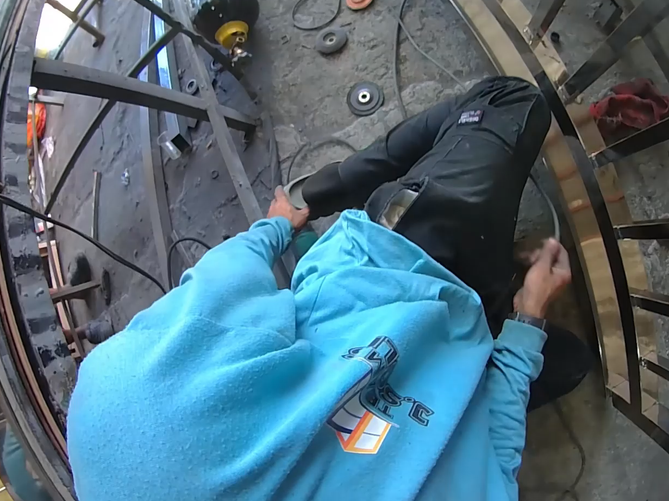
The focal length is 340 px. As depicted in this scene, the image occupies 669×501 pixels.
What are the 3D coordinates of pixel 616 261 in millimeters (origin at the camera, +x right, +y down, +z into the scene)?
(479, 14, 422)

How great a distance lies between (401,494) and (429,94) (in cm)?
82.6

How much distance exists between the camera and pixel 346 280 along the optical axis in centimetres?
35.4

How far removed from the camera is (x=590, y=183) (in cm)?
42.6

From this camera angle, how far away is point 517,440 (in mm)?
351

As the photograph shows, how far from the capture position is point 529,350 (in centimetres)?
39.4

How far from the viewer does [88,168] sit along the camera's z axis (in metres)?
1.341

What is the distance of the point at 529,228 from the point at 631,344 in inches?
14.48

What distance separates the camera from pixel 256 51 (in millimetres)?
934

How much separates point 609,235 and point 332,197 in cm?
51.4

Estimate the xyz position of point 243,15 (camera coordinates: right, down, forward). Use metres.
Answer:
(-0.291, -0.710, 0.801)

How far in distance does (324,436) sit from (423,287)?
0.801ft

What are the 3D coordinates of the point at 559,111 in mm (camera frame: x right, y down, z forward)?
(382, -248, 445)

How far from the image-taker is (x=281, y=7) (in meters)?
0.872

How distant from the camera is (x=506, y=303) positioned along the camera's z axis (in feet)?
1.517

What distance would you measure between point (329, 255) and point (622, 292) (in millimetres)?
518

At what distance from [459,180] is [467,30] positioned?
0.548 meters

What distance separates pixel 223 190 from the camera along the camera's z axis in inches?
39.13
